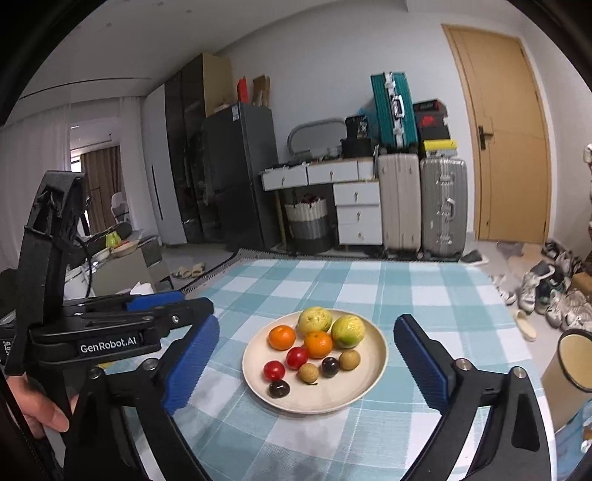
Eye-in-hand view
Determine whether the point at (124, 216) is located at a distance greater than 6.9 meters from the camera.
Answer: no
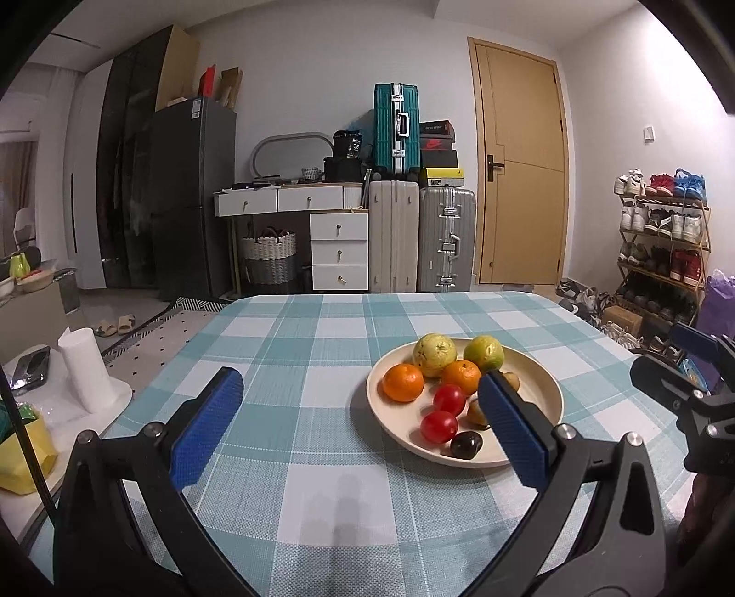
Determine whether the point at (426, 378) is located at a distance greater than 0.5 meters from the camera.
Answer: no
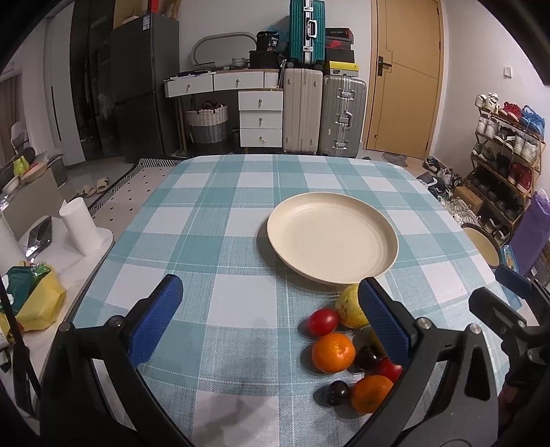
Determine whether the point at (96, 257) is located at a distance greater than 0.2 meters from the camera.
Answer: yes
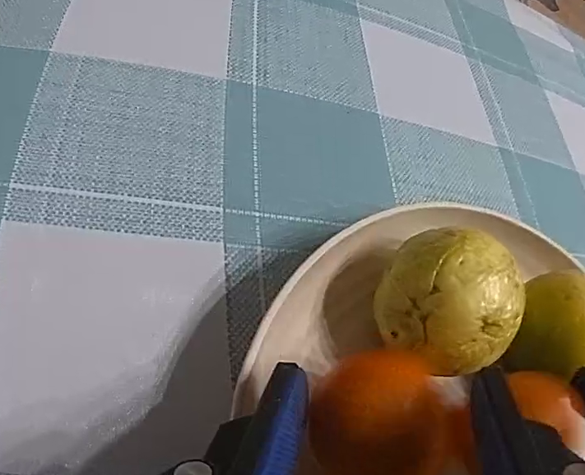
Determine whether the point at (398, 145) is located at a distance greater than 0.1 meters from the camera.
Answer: yes
